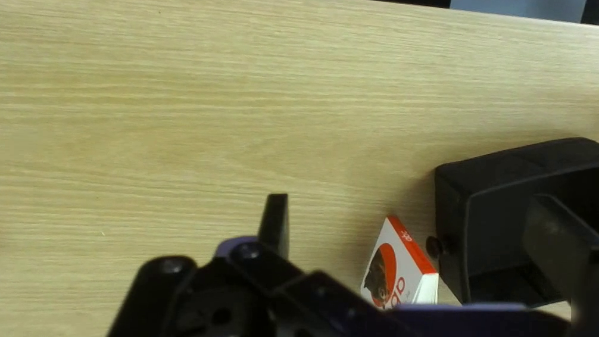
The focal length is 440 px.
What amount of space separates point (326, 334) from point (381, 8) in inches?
13.36

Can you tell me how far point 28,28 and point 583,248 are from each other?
0.395 meters

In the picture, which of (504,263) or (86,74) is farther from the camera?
(504,263)

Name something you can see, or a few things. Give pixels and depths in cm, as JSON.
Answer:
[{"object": "book", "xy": [391, 268], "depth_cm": 40.3}, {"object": "box", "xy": [451, 226], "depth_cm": 39.7}]

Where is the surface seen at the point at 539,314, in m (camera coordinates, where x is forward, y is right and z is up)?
(0.093, 0.052, -0.032)

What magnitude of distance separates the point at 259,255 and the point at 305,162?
298 mm

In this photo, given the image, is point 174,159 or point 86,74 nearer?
point 86,74

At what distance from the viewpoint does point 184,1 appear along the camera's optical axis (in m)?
0.355

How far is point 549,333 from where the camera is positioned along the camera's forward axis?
0.086 m

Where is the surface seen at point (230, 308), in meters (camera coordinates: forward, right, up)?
(0.116, -0.018, -0.036)

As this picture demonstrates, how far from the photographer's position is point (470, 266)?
463mm

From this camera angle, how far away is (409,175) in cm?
42.7

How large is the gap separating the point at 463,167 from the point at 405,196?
0.064 meters

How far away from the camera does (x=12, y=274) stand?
1.388 ft

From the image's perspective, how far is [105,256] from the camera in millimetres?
425

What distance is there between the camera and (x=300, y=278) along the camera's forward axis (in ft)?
0.320

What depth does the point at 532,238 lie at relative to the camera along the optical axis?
0.153 m

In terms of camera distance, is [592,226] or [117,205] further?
[592,226]
